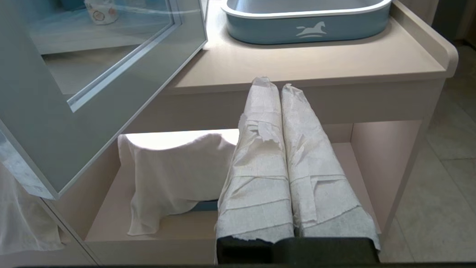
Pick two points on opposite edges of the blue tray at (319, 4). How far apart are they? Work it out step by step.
True span ≈ 31.9 cm
Endpoints: (224, 11), (391, 0)
Span in the image = √((391 − 224)² + (11 − 0)²) = 167 px
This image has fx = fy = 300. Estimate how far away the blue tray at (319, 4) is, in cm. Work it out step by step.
Depth = focal length × true span / span in the image = 300 × 31.9 / 167 = 57.3 cm
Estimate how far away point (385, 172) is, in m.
0.72
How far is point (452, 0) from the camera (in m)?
2.14
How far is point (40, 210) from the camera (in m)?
0.82
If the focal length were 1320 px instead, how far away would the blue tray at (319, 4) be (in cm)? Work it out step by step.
Depth = focal length × true span / span in the image = 1320 × 31.9 / 167 = 252.1 cm
